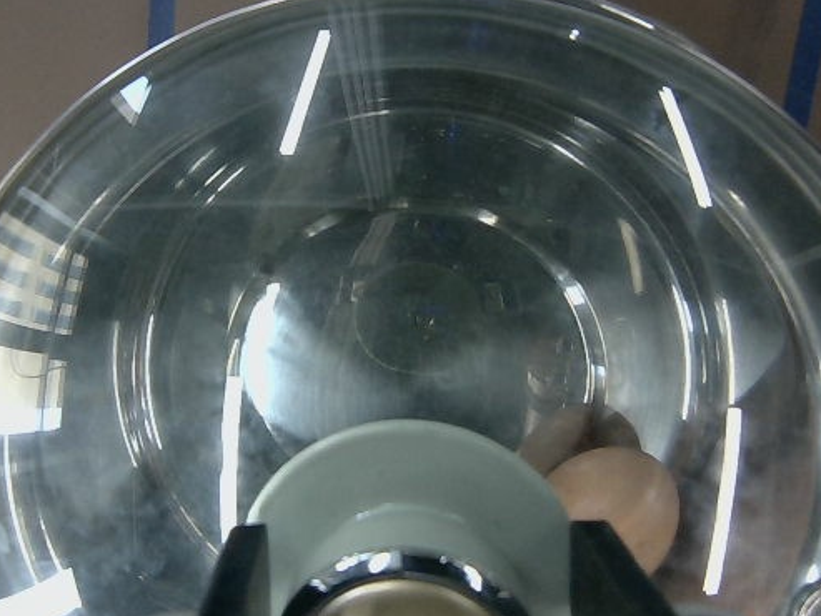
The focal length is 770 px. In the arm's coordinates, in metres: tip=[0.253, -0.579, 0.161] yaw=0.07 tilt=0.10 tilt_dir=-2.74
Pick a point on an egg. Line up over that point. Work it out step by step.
Egg: at (618, 485)
Spot straight below the gripper: (425, 400)
Offset right in the picture ≈ 0.060 m
Offset up in the picture ≈ -0.017 m
Picture right, in the arm's axes = (cos(yaw), sin(yaw)) = (cos(0.07), sin(0.07)) = (0.998, 0.070)
Picture up, in the arm's axes = (-sin(yaw), cos(yaw)) = (-0.070, 0.998)
Move = offset right × picture right + offset up × picture up = 0.060 × (0.998, 0.070) + (-0.017) × (-0.070, 0.998) = (0.061, -0.013) m
Target = tip + move = (0.253, -0.579) + (0.061, -0.013) = (0.314, -0.592) m
Length of the move = √(0.061² + (-0.013)²) = 0.062 m
Lined up before moving (within 0.02 m)? 0.062 ≥ 0.02, so no
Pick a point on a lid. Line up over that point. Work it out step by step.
Lid: at (485, 208)
Spot straight below the gripper: (425, 400)
Offset right in the picture ≈ 0.020 m
Offset up in the picture ≈ 0.069 m
Picture right, in the arm's axes = (cos(yaw), sin(yaw)) = (cos(0.07), sin(0.07)) = (0.998, 0.070)
Picture up, in the arm's axes = (-sin(yaw), cos(yaw)) = (-0.070, 0.998)
Move = offset right × picture right + offset up × picture up = 0.020 × (0.998, 0.070) + 0.069 × (-0.070, 0.998) = (0.015, 0.070) m
Target = tip + move = (0.253, -0.579) + (0.015, 0.070) = (0.268, -0.509) m
Length of the move = √(0.015² + 0.070²) = 0.072 m
Lined up before moving (within 0.02 m)? 0.072 ≥ 0.02, so no
